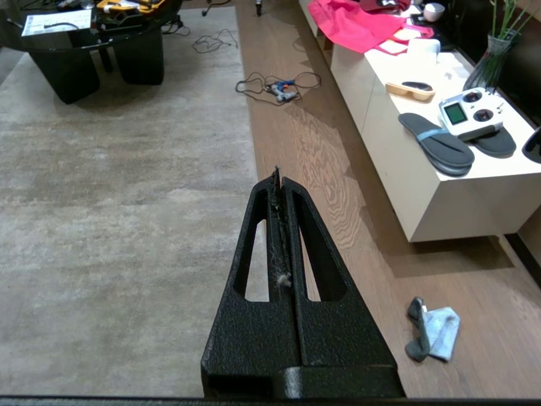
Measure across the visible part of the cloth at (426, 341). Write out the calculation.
Real span ≈ 15.4 cm
Endpoints: (422, 360), (435, 309)
Span in the image = sqrt((435 - 422)^2 + (360 - 309)^2) = 53 px
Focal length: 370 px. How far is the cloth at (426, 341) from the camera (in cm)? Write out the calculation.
Distance = focal length * real span / span in the image = 370 * 15.4 / 53 = 107.5 cm
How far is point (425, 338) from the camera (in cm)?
104.1
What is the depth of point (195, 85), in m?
2.048
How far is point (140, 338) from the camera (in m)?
1.128
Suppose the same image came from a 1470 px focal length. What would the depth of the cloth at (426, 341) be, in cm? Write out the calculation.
Distance = focal length * real span / span in the image = 1470 * 15.4 / 53 = 427.1 cm
